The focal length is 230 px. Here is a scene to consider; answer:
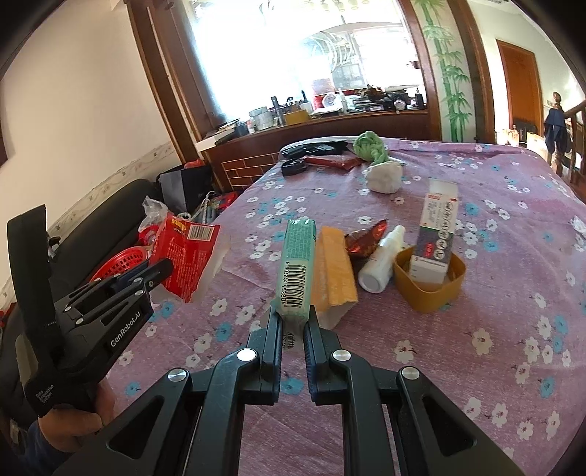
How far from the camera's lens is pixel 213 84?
1075mm

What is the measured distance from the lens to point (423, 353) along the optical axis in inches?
5.89

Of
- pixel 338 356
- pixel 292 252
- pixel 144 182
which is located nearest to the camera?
pixel 338 356

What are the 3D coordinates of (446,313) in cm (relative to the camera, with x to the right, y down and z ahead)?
(14.8, 5.8, 16.8)

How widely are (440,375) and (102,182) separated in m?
1.717

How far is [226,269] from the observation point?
1.048ft

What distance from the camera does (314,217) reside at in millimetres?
361

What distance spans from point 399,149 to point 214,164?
1069mm

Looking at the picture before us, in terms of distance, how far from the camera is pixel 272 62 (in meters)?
0.838

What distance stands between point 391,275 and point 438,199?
9.0 centimetres

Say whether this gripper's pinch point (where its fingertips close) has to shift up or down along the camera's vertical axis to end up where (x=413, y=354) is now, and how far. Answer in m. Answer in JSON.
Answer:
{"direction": "down", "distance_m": 0.048}

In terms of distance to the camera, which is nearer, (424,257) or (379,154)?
(424,257)

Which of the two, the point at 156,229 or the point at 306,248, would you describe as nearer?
the point at 306,248

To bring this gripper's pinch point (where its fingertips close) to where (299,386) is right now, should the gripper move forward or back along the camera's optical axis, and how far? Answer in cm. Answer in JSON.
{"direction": "forward", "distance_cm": 3.5}

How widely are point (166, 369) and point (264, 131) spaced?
994 millimetres

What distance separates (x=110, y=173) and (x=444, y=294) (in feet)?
5.635

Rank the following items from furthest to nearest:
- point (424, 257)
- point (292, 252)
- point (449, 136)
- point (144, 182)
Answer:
point (144, 182), point (449, 136), point (424, 257), point (292, 252)

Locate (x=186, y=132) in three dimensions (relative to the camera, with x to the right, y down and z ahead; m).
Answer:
(-0.717, -0.847, 1.300)

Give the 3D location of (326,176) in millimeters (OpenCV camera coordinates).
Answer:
(85, -173, 487)

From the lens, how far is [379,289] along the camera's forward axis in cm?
20.6

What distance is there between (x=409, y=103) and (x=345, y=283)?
0.877 metres

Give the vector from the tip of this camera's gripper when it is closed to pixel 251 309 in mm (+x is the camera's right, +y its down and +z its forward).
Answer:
(-43, 28, 117)

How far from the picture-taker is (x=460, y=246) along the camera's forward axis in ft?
0.725

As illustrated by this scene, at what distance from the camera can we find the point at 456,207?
164 mm

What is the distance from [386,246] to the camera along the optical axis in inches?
8.74

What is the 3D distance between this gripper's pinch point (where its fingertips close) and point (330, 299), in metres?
0.059

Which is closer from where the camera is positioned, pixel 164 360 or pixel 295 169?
pixel 164 360
